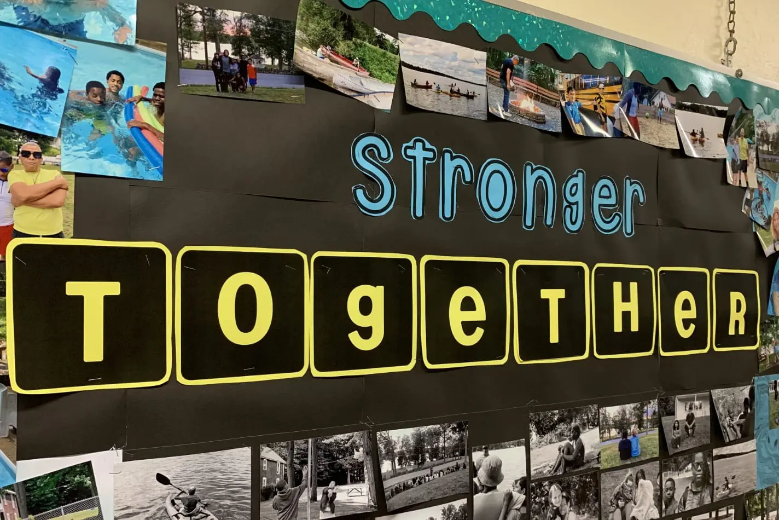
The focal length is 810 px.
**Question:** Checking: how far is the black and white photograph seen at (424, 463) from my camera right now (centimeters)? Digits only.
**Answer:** 127.3

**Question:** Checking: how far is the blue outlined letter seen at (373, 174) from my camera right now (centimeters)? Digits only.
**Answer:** 124.5

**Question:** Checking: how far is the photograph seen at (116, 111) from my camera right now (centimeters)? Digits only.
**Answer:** 107.8

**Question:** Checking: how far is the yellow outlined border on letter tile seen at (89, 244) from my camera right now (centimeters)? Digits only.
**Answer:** 105.6

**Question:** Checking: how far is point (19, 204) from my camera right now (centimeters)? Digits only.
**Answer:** 102.6

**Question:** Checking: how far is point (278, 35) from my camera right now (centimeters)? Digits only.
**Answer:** 117.2

